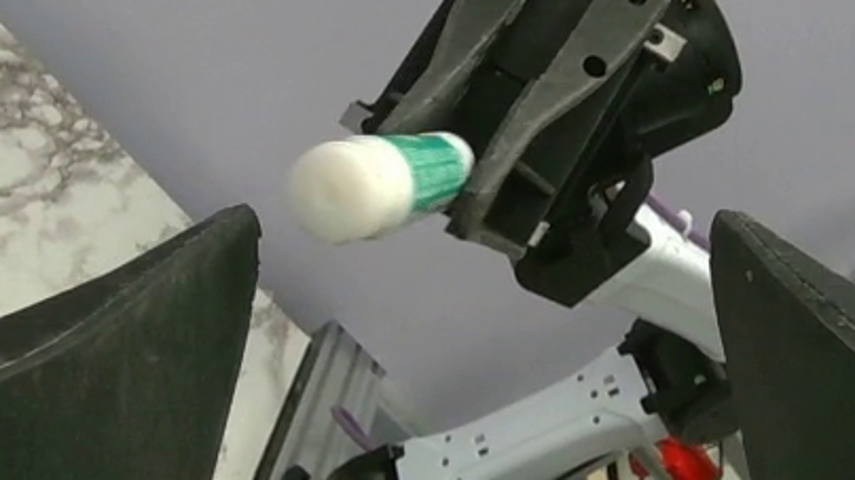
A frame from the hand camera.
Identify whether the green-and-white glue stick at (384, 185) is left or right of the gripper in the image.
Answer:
Left.
